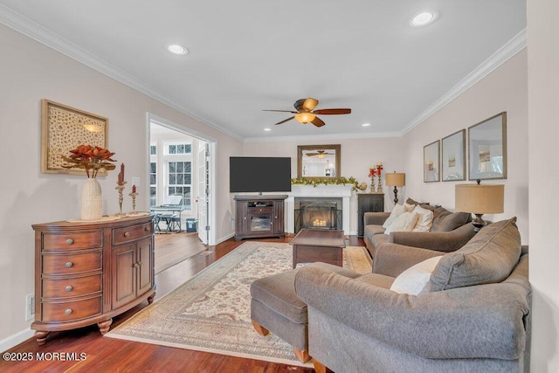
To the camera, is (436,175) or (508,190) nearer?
(508,190)

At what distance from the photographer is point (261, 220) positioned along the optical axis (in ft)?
18.4

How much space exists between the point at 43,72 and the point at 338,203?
207 inches

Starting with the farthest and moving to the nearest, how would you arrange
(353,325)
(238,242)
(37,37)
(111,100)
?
1. (238,242)
2. (111,100)
3. (37,37)
4. (353,325)

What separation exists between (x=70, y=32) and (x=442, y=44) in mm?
3130

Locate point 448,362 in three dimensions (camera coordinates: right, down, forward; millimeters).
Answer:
(647, 672, 946)

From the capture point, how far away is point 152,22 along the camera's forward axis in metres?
1.87

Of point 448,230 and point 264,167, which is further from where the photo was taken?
point 264,167

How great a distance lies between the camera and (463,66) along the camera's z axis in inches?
101

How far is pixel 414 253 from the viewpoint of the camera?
2078mm

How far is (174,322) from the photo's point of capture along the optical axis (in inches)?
85.4

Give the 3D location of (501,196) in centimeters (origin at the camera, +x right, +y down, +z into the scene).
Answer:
(184, 9, 204)

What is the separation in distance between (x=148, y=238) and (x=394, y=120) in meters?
4.50

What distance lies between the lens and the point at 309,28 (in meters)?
1.93

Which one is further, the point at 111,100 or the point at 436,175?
the point at 436,175

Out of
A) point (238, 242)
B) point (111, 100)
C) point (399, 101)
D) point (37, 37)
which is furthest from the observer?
point (238, 242)

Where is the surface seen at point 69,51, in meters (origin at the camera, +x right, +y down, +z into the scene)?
(-1.86, -1.19, 2.19)

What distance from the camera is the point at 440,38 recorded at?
2.05m

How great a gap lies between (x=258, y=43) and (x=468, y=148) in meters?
2.67

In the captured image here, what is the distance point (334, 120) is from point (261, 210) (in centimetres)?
243

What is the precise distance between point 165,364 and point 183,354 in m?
0.13

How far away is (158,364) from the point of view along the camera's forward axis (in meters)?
1.69

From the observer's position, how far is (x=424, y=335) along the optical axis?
0.94m
